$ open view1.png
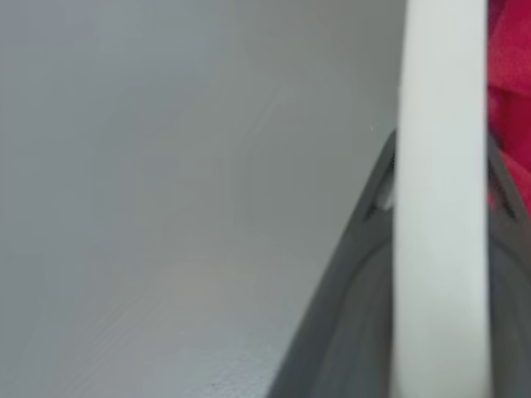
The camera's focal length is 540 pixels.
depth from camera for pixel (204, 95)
around 223 millimeters
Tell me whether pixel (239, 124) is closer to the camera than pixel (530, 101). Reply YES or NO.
NO
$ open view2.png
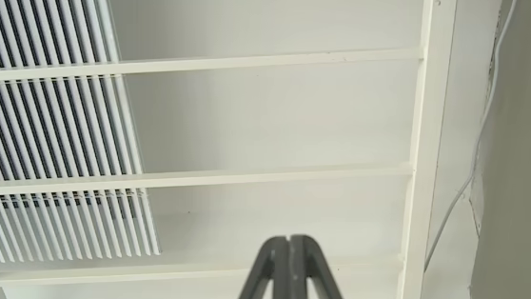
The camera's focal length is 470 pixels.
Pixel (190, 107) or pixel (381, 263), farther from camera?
pixel (190, 107)
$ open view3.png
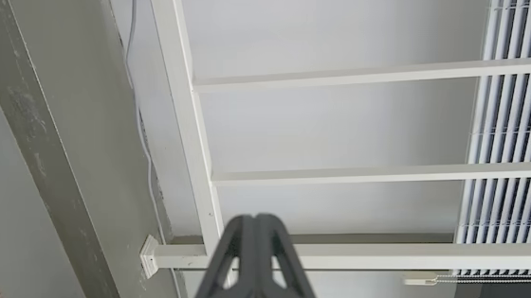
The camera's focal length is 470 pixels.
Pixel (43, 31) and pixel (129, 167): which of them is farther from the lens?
pixel (129, 167)
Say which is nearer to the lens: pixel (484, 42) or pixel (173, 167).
pixel (484, 42)
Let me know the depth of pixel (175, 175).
around 1148 millimeters
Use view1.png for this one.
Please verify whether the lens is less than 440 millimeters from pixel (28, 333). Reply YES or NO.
YES
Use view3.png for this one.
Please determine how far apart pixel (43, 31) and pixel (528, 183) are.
around 898 millimeters
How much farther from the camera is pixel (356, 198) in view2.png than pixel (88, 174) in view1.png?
872 millimeters
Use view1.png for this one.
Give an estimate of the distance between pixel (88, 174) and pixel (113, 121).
around 23 millimeters
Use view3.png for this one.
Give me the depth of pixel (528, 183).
around 897 millimeters
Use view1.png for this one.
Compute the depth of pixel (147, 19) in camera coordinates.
around 221 millimeters
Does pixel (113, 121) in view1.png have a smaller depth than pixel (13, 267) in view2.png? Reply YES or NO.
YES
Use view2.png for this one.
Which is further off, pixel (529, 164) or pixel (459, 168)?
pixel (459, 168)
